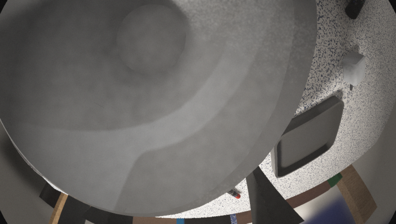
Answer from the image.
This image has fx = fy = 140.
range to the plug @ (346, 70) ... 9.3 cm.
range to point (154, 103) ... 6.7 cm.
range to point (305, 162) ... 17.3 cm.
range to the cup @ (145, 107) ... 6.8 cm.
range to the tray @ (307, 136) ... 15.3 cm.
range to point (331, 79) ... 11.1 cm.
